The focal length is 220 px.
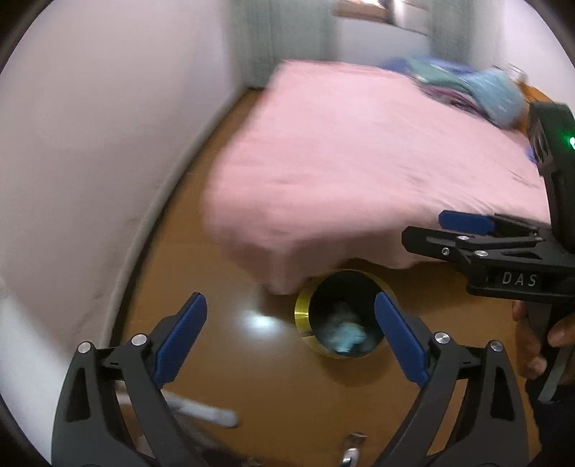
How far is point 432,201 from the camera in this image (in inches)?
17.90

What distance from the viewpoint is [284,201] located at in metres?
0.484

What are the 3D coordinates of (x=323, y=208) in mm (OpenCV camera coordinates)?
(74, -54, 463)

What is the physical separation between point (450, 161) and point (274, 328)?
0.884 m

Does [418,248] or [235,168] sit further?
[235,168]

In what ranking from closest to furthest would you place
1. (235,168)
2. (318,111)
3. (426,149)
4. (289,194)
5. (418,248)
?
1. (418,248)
2. (289,194)
3. (235,168)
4. (426,149)
5. (318,111)

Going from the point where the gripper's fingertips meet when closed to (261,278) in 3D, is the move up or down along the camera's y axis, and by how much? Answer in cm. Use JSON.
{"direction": "down", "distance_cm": 9.4}

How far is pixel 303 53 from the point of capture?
187.6 centimetres

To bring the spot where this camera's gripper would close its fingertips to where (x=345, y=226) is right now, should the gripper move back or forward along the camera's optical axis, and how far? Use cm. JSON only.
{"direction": "forward", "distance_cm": 31.5}

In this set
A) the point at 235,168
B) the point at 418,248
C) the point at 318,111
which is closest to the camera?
the point at 418,248

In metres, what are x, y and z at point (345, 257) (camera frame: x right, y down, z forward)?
(0.136, 0.056, 0.512)

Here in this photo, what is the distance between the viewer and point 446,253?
114 mm

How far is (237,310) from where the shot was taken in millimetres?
762

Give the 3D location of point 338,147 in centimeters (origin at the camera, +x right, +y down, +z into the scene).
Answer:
(15.5, -26.4, 63.3)

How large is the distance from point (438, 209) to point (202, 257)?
0.886 meters

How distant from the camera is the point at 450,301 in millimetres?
695

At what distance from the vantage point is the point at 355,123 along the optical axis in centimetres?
74.9

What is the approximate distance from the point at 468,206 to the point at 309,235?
0.458 meters

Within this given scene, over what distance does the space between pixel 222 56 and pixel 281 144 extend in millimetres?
1691

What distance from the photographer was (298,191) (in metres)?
0.504

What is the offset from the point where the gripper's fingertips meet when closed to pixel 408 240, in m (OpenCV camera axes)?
(0.086, -0.030, 0.011)

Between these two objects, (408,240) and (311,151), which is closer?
(408,240)

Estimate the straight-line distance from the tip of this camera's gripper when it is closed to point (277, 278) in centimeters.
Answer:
42.3

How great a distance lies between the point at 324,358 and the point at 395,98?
135.4 centimetres

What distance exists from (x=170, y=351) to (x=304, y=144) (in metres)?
0.662

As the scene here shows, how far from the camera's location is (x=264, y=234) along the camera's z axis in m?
0.477
